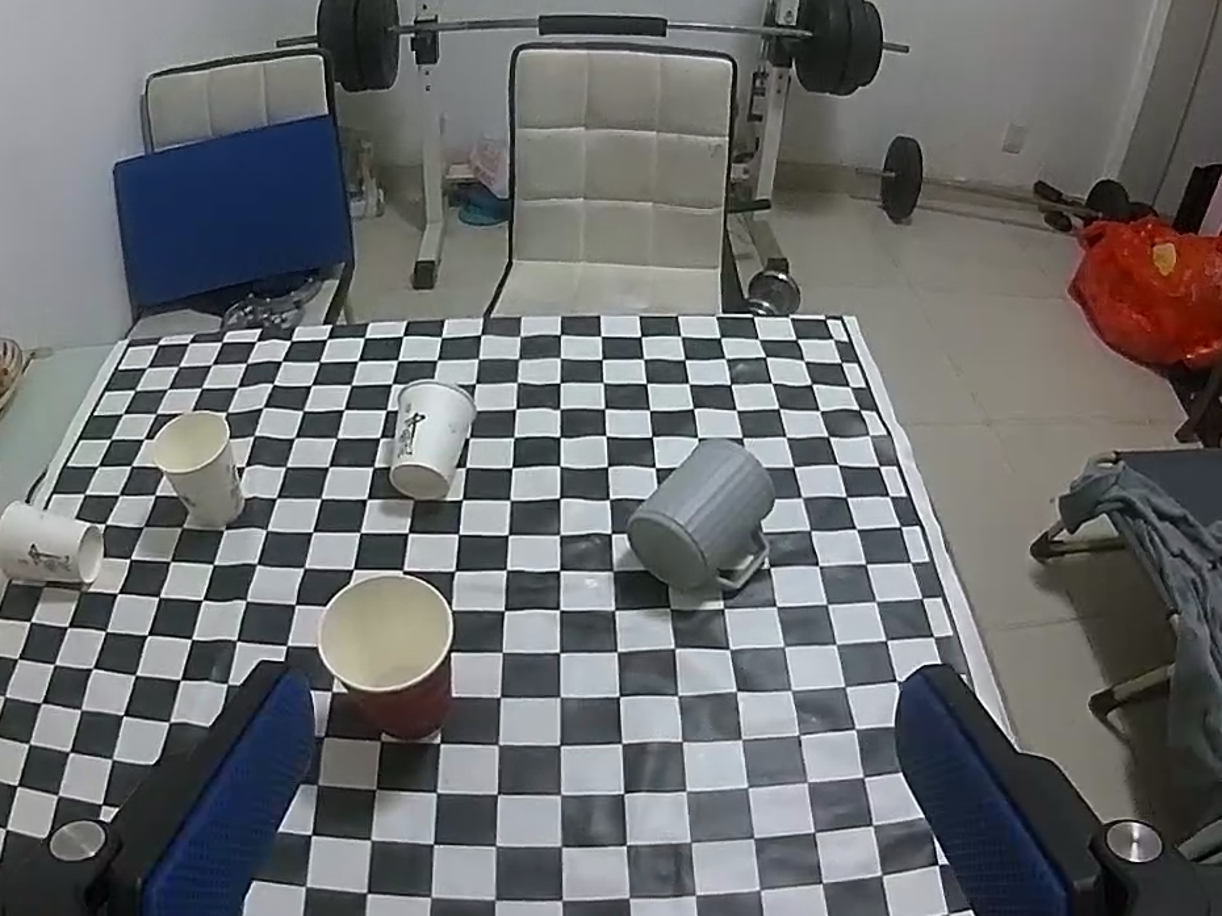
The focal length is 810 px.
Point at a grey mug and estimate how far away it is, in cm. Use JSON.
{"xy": [697, 525], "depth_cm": 61.1}
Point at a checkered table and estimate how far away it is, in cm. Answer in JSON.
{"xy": [609, 820], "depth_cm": 51.4}
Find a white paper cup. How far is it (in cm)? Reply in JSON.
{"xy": [46, 542], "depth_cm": 58.6}
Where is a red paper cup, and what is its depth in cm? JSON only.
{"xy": [388, 656], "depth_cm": 49.5}
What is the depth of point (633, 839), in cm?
50.5
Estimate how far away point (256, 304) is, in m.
1.41
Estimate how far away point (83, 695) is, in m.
0.55
